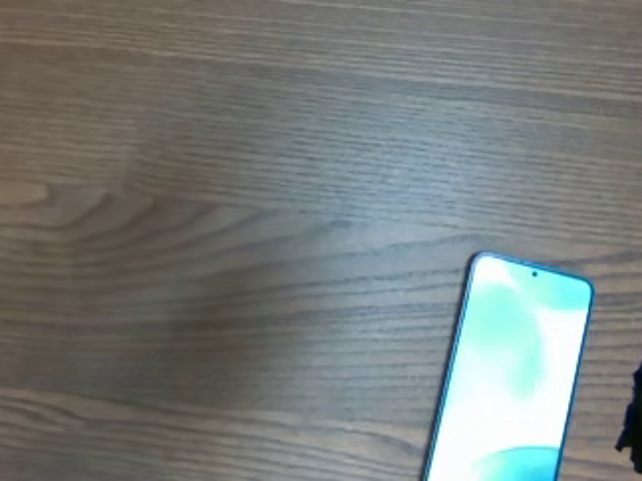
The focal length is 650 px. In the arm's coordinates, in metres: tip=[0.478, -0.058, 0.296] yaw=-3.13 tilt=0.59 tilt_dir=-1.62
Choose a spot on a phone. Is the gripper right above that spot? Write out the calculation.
Phone: at (489, 476)
Going straight down, the gripper lands at: (259, 279)
Offset right in the image ~ 0.136 m
Offset up in the image ~ -0.112 m
Image right, in the arm's axes = (cos(yaw), sin(yaw)) = (cos(-3.13), sin(-3.13)) = (-1.000, -0.012)
Image up, in the arm's axes = (-sin(yaw), cos(yaw)) = (0.012, -1.000)
Move = offset right * image right + offset up * image up = 0.136 * (-1.000, -0.012) + (-0.112) * (0.012, -1.000) = (-0.137, 0.110) m
Goal = tip + move = (0.478, -0.058) + (-0.137, 0.110) = (0.341, 0.052) m
Length of the move = sqrt((-0.137)**2 + 0.110**2) = 0.176 m
Lined up (within 0.02 m)? 0.176 >= 0.02, so no
